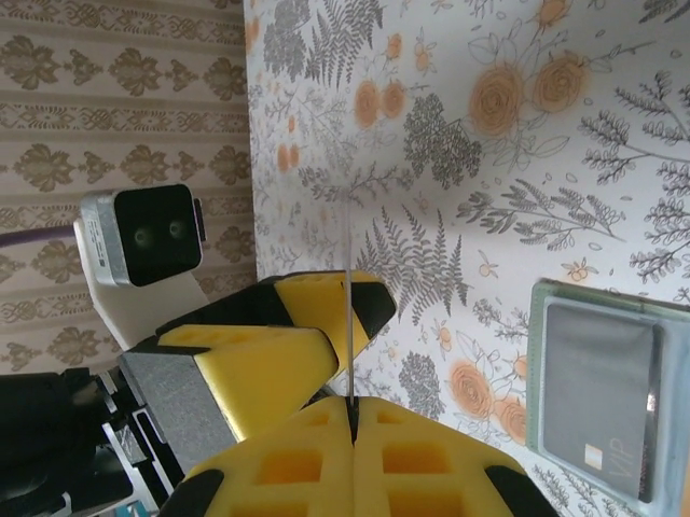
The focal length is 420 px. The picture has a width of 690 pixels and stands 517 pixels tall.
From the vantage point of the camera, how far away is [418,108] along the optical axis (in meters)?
0.312

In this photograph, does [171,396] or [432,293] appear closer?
[171,396]

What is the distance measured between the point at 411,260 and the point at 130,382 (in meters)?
0.238

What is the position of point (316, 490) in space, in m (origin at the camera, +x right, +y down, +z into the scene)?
(-0.004, 0.032, 0.058)

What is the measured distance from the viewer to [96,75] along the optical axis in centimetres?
61.3

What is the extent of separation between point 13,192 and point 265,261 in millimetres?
369

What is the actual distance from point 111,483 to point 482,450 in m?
0.240

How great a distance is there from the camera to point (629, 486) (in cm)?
19.8

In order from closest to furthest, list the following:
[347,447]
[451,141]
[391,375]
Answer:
1. [347,447]
2. [451,141]
3. [391,375]

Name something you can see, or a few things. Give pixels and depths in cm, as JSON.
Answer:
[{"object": "grey card", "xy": [598, 393], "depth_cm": 20.5}]

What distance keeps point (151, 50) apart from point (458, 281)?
61.2 centimetres

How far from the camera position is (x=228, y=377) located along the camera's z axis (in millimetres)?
122

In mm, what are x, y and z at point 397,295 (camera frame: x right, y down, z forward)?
(43, 33, 367)

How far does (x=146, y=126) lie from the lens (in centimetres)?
65.8

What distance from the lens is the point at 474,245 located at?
0.280m

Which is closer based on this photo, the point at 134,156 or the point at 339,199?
the point at 339,199

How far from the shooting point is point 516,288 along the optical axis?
0.254m

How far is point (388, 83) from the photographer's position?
34.0 centimetres
